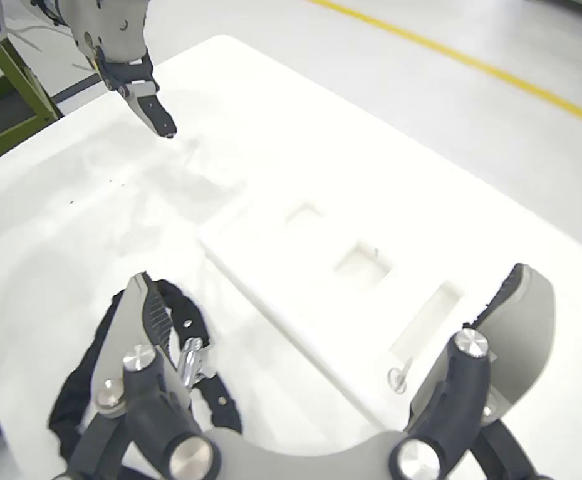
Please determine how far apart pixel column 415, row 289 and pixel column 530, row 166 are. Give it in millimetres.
1329 millimetres.
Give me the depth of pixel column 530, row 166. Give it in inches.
47.1 inches.
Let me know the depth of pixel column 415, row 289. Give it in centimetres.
29.2 centimetres.
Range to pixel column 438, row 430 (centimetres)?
6.0 centimetres.
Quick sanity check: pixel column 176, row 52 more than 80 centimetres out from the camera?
Yes.
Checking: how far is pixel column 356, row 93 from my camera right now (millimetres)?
1510 millimetres.
